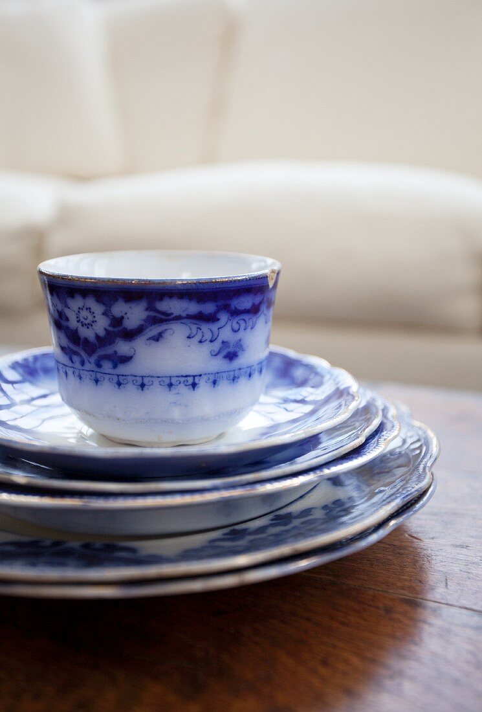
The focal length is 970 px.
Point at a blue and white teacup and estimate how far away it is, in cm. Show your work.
Pixel: (160, 340)
Edges: (54, 337), (267, 342)
Size in the image = √((267 - 54)² + (342 - 337)²) = 213 px
True size ≈ 7.8 cm
Depth = focal length · true size / size in the image = 970 · 7.8 / 213 = 35.5 cm
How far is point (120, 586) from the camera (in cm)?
28.0
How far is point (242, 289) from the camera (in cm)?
34.9
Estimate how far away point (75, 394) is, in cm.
36.4
